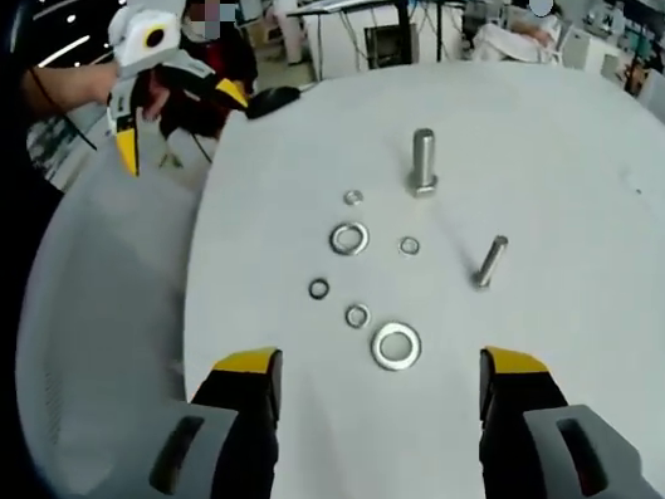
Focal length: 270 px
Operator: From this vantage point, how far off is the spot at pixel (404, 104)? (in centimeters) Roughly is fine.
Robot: Roughly 36cm from the viewpoint.
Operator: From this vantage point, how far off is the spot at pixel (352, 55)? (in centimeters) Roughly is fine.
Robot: Roughly 149cm from the viewpoint.
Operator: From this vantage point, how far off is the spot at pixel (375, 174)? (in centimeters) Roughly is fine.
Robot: Roughly 28cm from the viewpoint.
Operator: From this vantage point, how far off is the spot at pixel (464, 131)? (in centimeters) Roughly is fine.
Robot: Roughly 30cm from the viewpoint.
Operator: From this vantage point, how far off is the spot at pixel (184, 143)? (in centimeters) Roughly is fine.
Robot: Roughly 96cm from the viewpoint.
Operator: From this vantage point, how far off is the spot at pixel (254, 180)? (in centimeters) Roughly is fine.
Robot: Roughly 32cm from the viewpoint.
